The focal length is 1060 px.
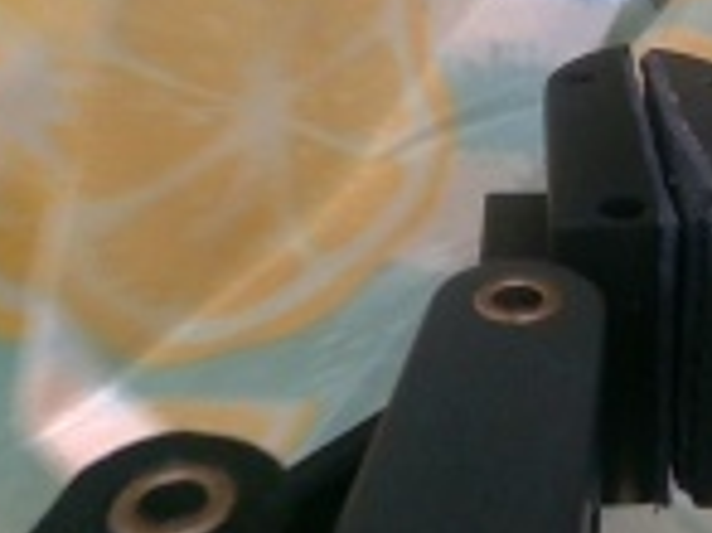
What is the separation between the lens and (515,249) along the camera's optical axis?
92mm

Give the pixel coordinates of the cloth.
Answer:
(142, 142)

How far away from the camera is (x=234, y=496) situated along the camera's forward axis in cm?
6.6

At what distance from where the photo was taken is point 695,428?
86mm

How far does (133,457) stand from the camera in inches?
2.77

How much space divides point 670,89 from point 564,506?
59mm

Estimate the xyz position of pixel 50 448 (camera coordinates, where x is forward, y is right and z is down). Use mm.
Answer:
(149, -38, 23)

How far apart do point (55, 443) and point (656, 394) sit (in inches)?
3.53

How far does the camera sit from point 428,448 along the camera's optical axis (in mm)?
64

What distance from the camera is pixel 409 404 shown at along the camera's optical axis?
6.8 centimetres

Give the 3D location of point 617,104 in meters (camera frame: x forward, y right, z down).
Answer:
(0.101, 0.026, -0.016)

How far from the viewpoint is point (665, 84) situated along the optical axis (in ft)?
0.346

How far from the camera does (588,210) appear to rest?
84 mm
